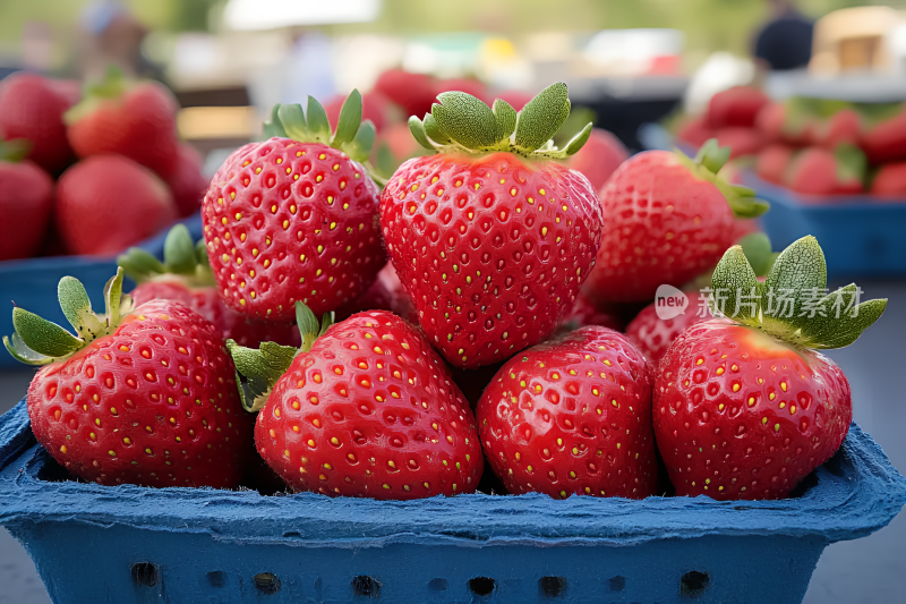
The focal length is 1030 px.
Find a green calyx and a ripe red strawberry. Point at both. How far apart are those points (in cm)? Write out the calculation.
Green calyx: at (497, 125), depth ≈ 17.7 cm
Ripe red strawberry: at (492, 224), depth ≈ 17.3 cm
Gap across the image ≈ 1.7 cm
Depth gap = 17.7 - 17.3 = 0.4 cm
Total distance = √(gap across the image² + depth gap²) = √(1.7² + 0.4²) = 1.7 cm
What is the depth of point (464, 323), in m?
0.18
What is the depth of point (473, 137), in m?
0.18
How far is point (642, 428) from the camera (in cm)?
17.8
